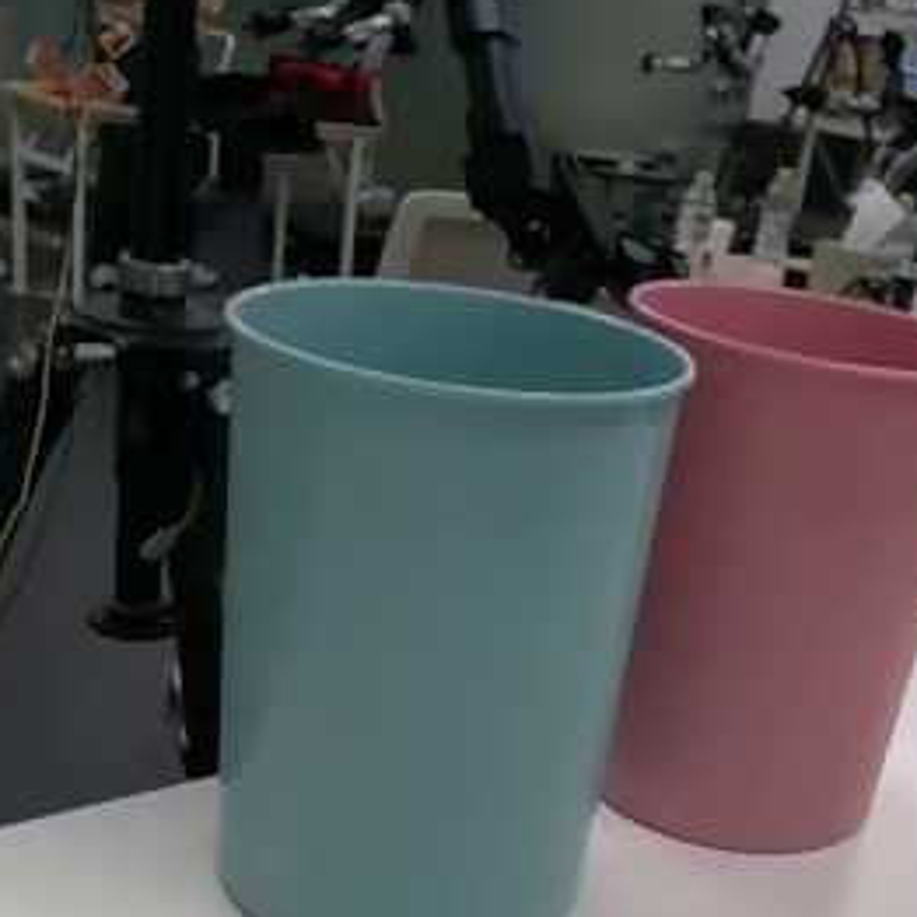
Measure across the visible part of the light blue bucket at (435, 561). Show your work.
Real size ~ 14.3 cm
Opposite edges: (224, 622), (626, 628)
Size in the image = sqrt((626 - 224)**2 + (628 - 622)**2) = 402 px
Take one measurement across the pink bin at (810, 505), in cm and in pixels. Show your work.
Real size ~ 26.4 cm
Opposite edges: (780, 851), (823, 299)
Size in the image = sqrt((823 - 780)**2 + (851 - 299)**2) = 554 px
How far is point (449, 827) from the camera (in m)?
0.486
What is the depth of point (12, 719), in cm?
236.1
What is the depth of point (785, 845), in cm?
62.2
